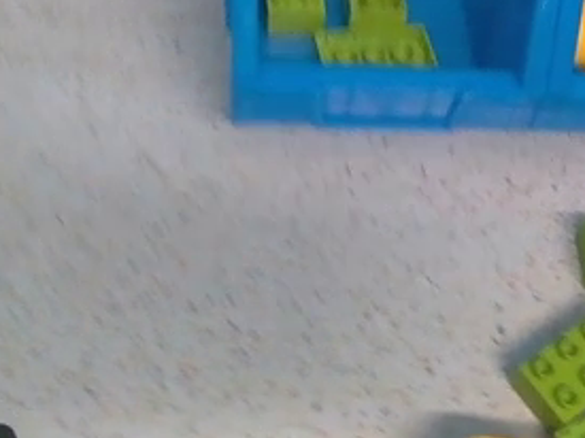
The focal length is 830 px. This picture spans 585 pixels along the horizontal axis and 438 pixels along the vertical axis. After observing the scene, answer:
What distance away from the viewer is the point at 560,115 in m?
0.41

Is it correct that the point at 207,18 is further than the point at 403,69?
Yes

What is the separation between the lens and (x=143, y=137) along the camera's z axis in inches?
17.14

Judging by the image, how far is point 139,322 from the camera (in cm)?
38.5

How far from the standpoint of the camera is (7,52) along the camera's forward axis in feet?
1.51

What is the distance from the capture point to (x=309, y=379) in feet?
1.23

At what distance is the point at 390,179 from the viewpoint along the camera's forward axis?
430 mm

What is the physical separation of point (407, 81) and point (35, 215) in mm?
187

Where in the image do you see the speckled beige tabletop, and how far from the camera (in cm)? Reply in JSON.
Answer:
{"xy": [52, 258], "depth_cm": 40.0}

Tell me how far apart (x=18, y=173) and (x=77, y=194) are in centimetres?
3.1

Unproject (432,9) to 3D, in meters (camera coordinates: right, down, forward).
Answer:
(0.085, -0.126, 0.486)

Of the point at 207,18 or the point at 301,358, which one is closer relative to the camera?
the point at 301,358

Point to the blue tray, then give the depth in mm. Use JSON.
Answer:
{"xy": [371, 96], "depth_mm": 396}

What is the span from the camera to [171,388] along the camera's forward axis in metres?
0.37

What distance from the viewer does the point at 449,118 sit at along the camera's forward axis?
411 millimetres

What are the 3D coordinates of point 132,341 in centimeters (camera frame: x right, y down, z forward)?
(-6.8, 5.3, 38.1)

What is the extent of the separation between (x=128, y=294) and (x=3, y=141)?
107 mm

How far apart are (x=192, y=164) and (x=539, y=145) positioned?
0.19 m

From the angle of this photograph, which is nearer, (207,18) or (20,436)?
(20,436)
